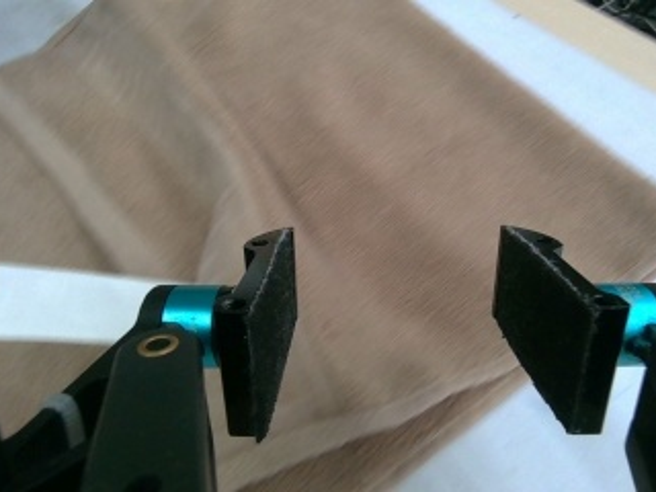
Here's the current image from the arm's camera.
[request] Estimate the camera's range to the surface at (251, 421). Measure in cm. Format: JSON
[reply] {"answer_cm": 7.7}
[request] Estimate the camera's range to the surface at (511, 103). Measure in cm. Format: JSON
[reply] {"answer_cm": 26.0}
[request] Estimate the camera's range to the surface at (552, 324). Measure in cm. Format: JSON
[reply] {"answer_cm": 8.0}
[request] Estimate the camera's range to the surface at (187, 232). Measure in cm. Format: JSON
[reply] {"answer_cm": 23.2}
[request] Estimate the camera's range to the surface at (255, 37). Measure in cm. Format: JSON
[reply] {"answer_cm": 30.0}
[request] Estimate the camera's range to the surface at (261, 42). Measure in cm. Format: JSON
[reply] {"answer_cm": 29.8}
